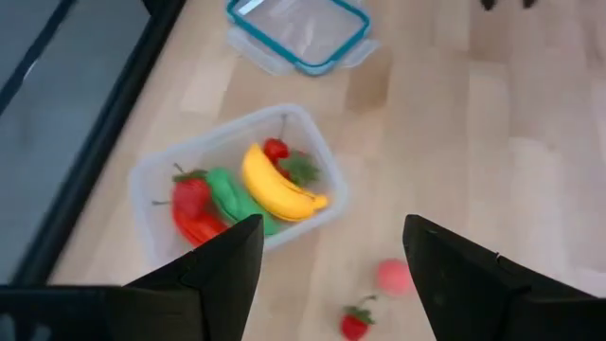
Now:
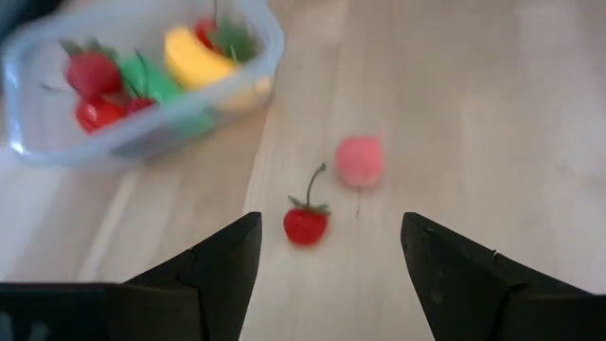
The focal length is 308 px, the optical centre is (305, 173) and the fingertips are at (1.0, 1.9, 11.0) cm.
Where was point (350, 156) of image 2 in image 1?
[388, 276]
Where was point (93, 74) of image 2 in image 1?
[195, 199]
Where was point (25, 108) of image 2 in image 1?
[148, 219]
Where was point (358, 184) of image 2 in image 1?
[393, 296]
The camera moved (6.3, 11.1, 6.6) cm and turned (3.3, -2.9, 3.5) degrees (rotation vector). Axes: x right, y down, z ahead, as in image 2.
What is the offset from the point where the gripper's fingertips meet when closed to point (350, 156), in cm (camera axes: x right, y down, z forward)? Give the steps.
Match in image 1: (388, 276)
Lens distortion: small
Corrected for the turn = (388, 276) rotated by (-3.3, 2.9, -3.5) degrees = (414, 292)
Parallax in y = 292 - 156 = 136 px
Pixels from centre = 292 - 173 = 119 px
Depth = (focal length · move down - pixels from centre · move ahead) / parallax = (308 · 11.1 - 119 · 6.6) / 136 = (3418.8 - 785.4) / 136 = 2633.4 / 136 = 19.4 cm
Right of the camera = (x - centre x) · depth / focal length = (350 - 305) · 19.4 / 308 = 2.8 cm
Down from the camera = (y - centre y) · depth / focal length = (156 - 173) · 19.4 / 308 = -1.1 cm
Offset = (right, down, depth) - fingertips = (2.8, -1.1, 19.4) - (1.0, 1.9, 11.0) = (1.8, -3.0, 8.4) cm
Between the fingers? no
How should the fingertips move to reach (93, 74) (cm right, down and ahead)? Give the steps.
Match in image 1: (195, 199)
Lens distortion: small
Corrected for the turn = (195, 199) rotated by (-3.3, 2.9, -3.5) degrees = (214, 223)
Parallax in y = 223 - 74 = 149 px
Pixels from centre = 223 - 173 = 50 px
Depth = (focal length · move down - pixels from centre · move ahead) / parallax = (308 · 11.1 - 50 · 6.6) / 149 = (3418.8 - 330) / 149 = 3088.8 / 149 = 20.7 cm
Right of the camera ≈ -14.5 cm
Down from the camera ≈ -6.8 cm
Offset = (right, down, depth) - fingertips = (-14.5, -6.8, 20.7) - (1.0, 1.9, 11.0) = (-15.5, -8.7, 9.7) cm
Between the fingers? no
